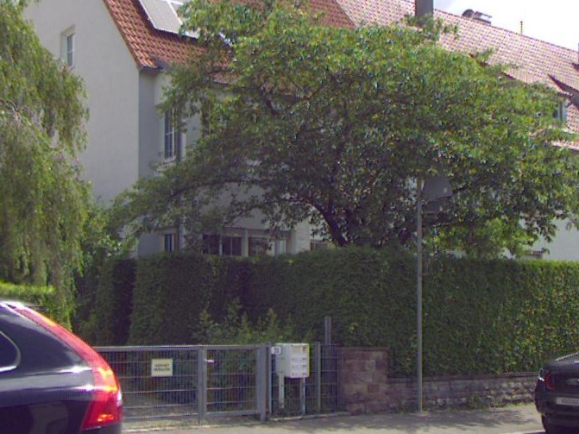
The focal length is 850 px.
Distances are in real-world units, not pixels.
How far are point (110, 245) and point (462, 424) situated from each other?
29.7ft

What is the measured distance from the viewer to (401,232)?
57.3ft

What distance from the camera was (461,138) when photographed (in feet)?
46.3

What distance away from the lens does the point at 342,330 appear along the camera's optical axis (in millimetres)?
13873

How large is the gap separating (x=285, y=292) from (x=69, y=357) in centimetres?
1139

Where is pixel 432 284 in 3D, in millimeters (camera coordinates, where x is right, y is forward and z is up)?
(2513, 15230, -1158)

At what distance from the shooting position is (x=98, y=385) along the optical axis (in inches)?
150

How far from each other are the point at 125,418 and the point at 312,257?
11.0 meters

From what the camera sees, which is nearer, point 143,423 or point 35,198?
point 143,423

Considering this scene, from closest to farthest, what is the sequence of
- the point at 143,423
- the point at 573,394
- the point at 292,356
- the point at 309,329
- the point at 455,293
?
the point at 143,423 → the point at 573,394 → the point at 292,356 → the point at 309,329 → the point at 455,293

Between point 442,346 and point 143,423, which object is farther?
point 442,346

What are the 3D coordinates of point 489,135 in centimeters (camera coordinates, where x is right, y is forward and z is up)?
(375, 1671, 145)

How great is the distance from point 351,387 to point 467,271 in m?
3.68

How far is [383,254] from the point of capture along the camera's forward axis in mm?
14564

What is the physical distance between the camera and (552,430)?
12933mm

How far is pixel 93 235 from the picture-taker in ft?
57.7

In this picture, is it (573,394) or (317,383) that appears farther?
(317,383)

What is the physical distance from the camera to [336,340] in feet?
45.0

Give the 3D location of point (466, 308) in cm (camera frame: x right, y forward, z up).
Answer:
(319, 1567, -161)

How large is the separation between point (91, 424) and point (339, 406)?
32.7ft

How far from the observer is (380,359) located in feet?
45.9

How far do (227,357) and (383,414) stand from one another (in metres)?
2.62

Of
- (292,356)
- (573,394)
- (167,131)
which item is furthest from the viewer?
(167,131)
